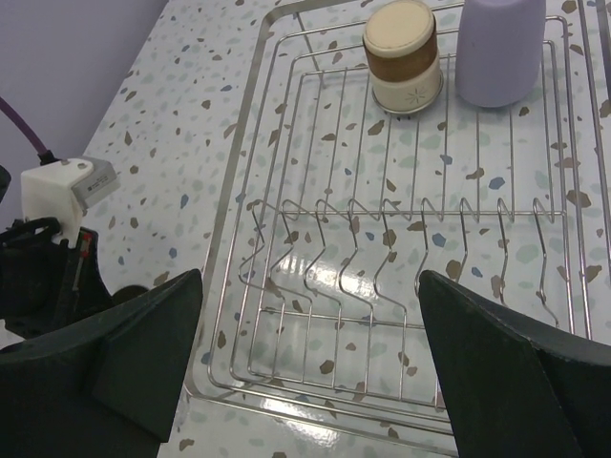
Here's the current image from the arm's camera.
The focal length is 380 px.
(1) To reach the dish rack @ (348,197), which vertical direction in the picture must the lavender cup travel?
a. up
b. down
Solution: b
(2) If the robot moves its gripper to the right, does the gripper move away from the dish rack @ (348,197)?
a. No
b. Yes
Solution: a
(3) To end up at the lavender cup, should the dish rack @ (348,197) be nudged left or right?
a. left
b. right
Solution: b
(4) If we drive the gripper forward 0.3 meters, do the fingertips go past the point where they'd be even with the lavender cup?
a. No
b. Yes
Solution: b
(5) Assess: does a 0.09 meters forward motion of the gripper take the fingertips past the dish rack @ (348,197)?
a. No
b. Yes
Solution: a
